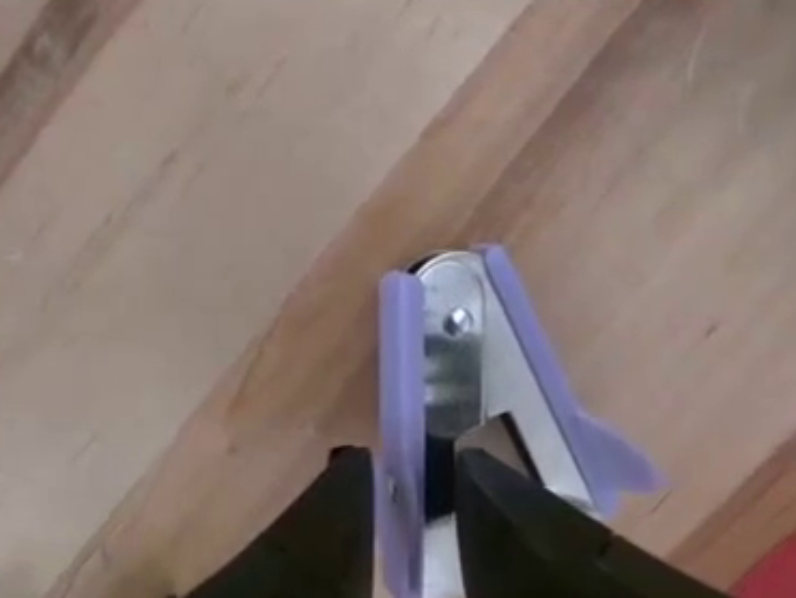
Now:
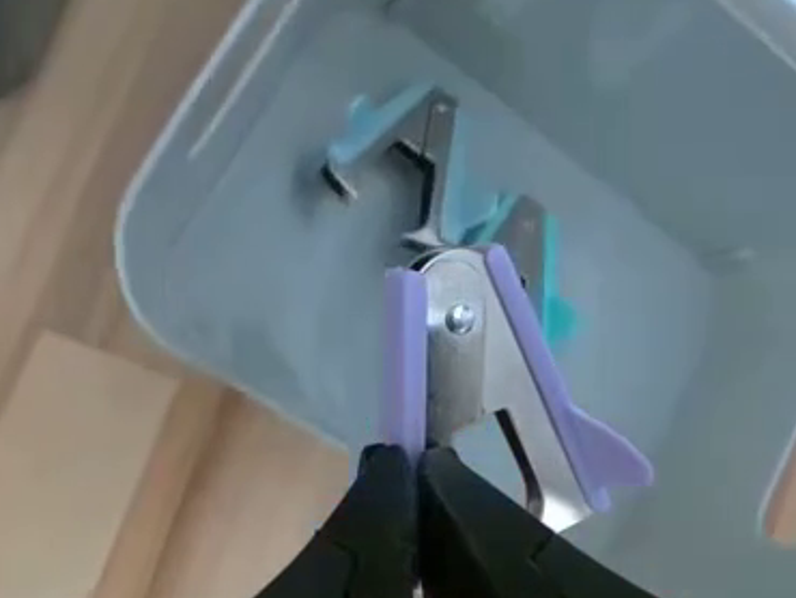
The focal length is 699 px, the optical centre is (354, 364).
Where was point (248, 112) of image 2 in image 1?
out of view
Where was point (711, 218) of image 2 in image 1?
out of view
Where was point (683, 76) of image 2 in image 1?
out of view
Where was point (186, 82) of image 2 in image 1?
out of view
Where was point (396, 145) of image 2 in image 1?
out of view
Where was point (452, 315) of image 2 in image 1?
moved
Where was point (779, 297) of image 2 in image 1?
out of view
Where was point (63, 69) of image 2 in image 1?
out of view
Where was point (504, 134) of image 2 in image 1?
out of view
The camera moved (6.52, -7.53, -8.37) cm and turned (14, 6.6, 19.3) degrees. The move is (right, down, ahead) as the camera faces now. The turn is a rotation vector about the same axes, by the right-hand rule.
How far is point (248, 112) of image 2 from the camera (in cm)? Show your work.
Same point in image 1: out of view, so can't triangulate
Estimated depth ≈ 19.2 cm
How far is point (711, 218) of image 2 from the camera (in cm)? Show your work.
Same point in image 1: out of view, so can't triangulate
Estimated depth ≈ 23.3 cm
